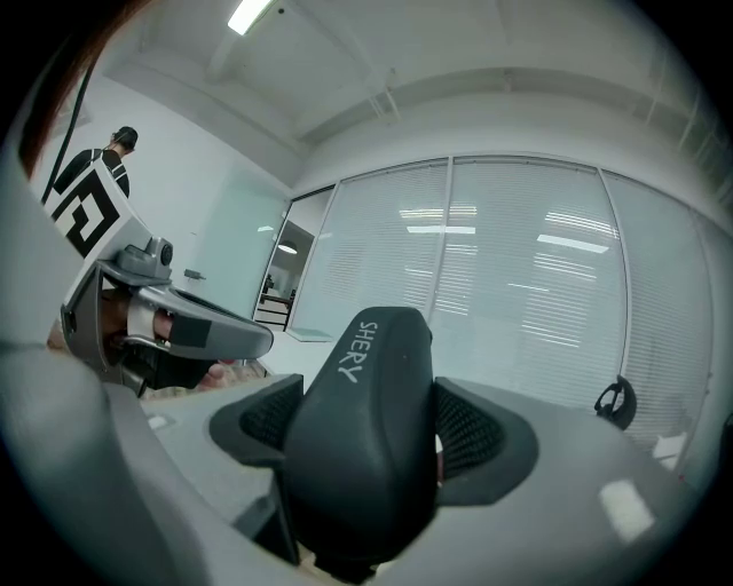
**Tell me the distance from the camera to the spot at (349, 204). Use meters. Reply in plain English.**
Estimated at 1.48 metres.

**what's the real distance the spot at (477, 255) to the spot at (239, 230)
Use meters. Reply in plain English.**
They're about 2.36 metres apart.

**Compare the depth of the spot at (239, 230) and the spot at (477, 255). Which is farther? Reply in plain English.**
The spot at (239, 230) lies farther out.

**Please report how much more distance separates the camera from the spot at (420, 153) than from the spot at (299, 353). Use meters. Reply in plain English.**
That's about 0.50 metres.

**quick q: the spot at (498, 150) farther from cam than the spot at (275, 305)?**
No

